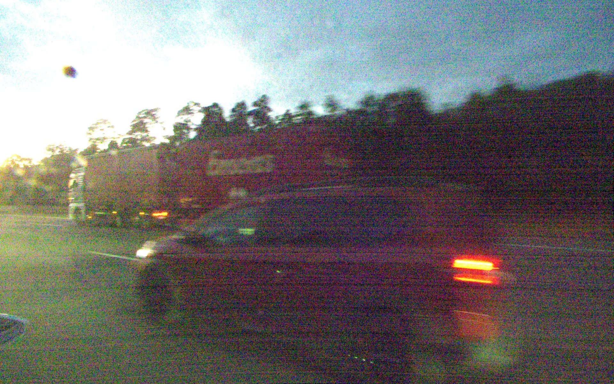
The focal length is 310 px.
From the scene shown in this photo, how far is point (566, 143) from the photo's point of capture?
34.8 meters

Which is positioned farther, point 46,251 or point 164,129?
point 164,129

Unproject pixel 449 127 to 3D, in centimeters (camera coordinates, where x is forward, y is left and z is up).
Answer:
(3344, -1510, 721)

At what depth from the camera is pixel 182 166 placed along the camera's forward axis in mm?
14631

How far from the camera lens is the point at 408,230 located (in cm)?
247

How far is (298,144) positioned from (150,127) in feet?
230

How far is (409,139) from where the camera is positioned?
34.3m

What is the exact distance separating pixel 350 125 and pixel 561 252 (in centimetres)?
700

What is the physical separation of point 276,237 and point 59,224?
72.5 feet

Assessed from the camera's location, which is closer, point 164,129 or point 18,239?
point 18,239

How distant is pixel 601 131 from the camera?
92.9 feet

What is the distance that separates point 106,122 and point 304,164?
273ft

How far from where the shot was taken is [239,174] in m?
12.2

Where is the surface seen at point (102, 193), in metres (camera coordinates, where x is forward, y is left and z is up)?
(17.75, 11.57, 0.25)

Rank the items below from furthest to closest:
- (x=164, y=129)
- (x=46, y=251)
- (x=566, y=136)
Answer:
1. (x=164, y=129)
2. (x=566, y=136)
3. (x=46, y=251)

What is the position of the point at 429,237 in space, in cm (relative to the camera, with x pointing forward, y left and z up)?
(226, -88, -28)

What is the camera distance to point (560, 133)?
32999mm

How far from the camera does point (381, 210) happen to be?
8.14ft

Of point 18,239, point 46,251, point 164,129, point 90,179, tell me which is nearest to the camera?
point 46,251

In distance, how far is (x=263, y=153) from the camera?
1153 centimetres

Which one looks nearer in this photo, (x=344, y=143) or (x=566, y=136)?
(x=344, y=143)

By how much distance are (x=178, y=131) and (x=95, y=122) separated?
18869 mm

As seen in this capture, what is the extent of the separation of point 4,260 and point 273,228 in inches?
348
